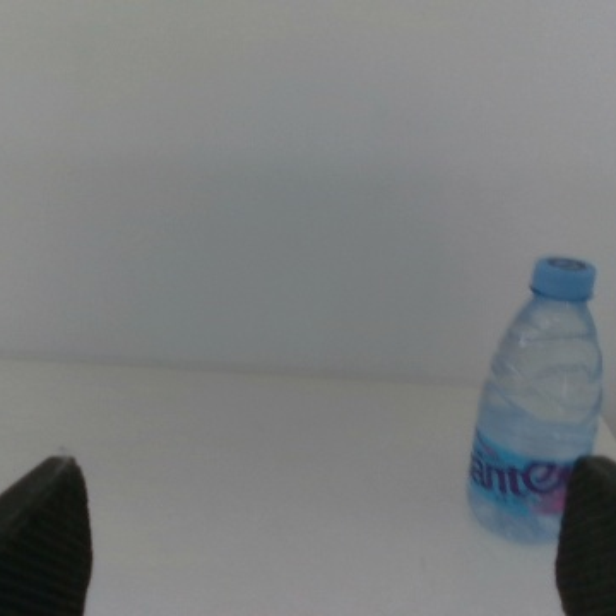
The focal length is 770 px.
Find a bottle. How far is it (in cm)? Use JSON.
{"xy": [538, 406], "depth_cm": 41.8}
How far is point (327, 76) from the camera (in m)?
0.55
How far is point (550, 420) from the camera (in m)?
0.42
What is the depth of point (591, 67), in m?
0.54
